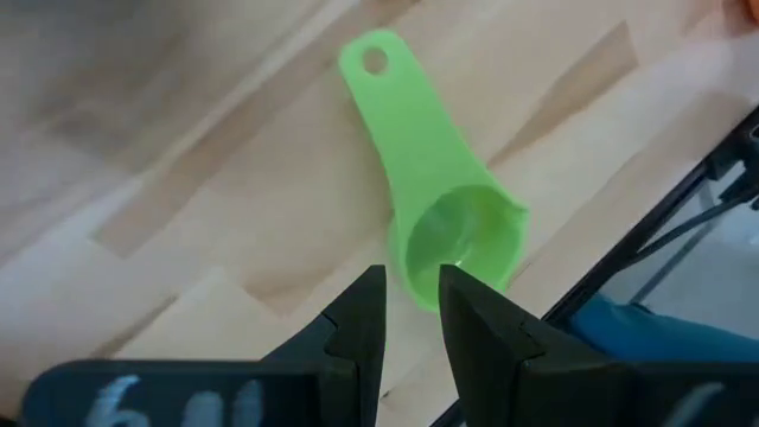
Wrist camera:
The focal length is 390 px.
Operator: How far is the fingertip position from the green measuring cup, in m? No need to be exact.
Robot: 0.10
